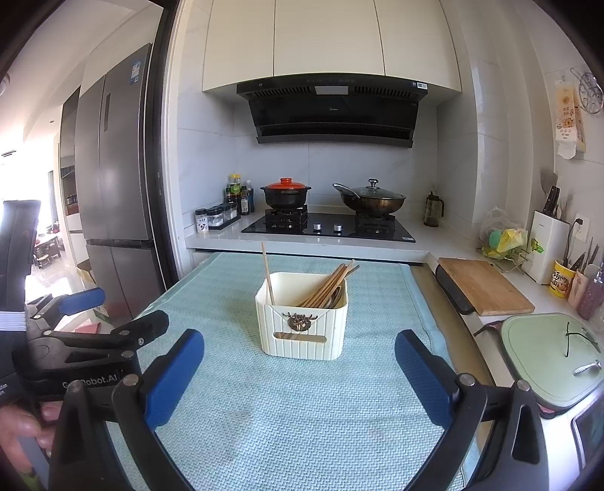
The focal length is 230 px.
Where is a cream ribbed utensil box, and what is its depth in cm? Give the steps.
Location: (298, 333)
Edges: (257, 313), (345, 318)
Apparent size = sqrt((345 - 257)**2 + (318 - 313)**2) = 88 px
Physical size ~ 15.5 cm
Distance from the camera = focal length * physical size / apparent size = 230 * 15.5 / 88 = 40.5 cm
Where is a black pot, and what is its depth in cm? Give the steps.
Location: (278, 198)
Edges: (265, 198), (306, 198)
Apparent size = 306 - 265 = 41 px
Physical size ~ 20.0 cm
Distance from the camera = focal length * physical size / apparent size = 230 * 20.0 / 41 = 112.2 cm
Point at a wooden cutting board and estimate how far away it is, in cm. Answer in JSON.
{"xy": [483, 285], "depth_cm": 48.8}
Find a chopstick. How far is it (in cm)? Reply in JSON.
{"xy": [271, 297], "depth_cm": 46.5}
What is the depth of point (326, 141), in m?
1.225
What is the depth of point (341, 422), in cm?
29.4
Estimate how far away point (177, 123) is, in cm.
77.6
